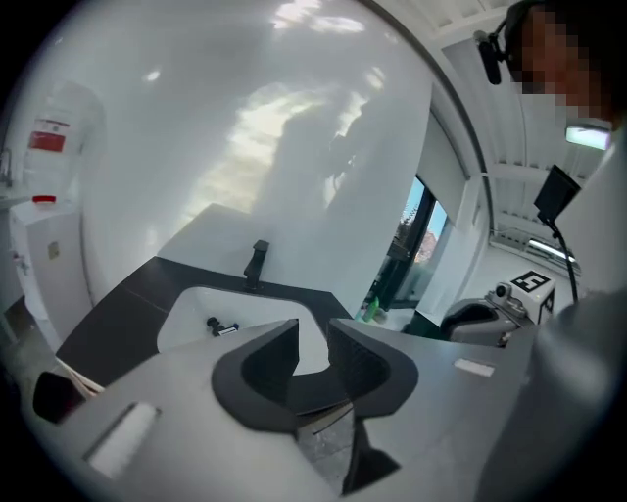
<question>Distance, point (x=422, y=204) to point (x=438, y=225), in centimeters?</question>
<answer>50cm</answer>
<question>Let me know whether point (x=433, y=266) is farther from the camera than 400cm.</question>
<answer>no</answer>
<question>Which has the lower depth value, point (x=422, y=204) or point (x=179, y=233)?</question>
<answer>point (x=179, y=233)</answer>
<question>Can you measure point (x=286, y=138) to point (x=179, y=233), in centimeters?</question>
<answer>52cm</answer>
